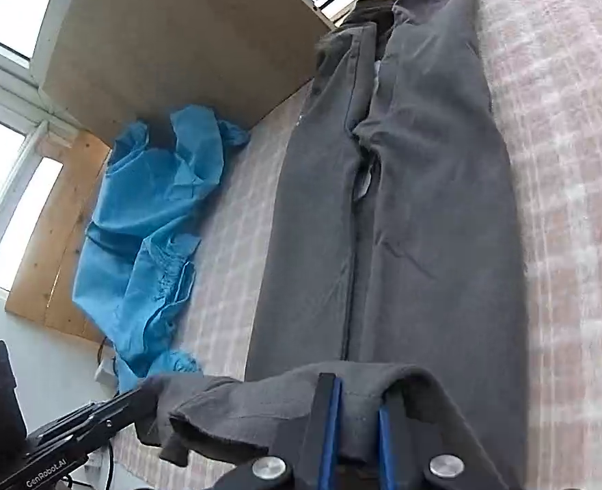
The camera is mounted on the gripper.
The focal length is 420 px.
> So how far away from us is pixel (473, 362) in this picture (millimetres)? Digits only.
190
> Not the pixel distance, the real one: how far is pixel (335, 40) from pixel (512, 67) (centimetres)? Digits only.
22
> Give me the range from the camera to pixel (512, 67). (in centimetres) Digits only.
27
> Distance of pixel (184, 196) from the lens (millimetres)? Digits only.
626
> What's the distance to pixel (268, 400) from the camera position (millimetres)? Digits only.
151
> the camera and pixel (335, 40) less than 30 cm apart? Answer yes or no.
no
